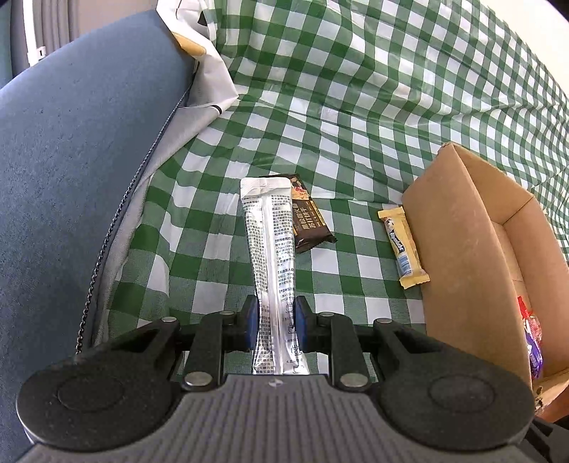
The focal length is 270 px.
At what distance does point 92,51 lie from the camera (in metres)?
0.162

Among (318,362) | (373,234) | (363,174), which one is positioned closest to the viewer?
(318,362)

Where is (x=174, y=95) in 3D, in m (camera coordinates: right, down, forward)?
(-0.149, -0.206, 0.323)

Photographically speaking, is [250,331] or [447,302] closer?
[250,331]

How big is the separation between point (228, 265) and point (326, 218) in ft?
0.471

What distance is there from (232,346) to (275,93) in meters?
0.495

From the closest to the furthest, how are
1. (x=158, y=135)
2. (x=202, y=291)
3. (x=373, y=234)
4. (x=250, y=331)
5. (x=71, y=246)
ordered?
(x=250, y=331) → (x=71, y=246) → (x=202, y=291) → (x=158, y=135) → (x=373, y=234)

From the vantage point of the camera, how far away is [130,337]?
0.251ft

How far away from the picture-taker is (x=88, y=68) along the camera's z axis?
0.510ft

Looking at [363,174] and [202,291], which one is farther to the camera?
[363,174]

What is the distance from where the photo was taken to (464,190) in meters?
0.255

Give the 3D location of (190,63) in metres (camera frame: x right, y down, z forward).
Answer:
(-0.134, -0.269, 0.327)

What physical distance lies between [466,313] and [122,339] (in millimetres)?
299

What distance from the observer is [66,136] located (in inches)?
5.25

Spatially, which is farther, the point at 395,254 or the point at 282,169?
the point at 282,169

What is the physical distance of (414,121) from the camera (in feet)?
1.601

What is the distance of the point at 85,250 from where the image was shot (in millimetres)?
170

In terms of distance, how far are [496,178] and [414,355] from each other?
43.9cm

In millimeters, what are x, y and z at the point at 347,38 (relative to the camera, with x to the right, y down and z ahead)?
(125, -351, 358)

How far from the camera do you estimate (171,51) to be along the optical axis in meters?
0.268

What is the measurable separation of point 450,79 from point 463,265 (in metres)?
0.460

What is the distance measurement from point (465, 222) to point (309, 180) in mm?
218

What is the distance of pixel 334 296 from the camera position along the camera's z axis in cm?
27.7
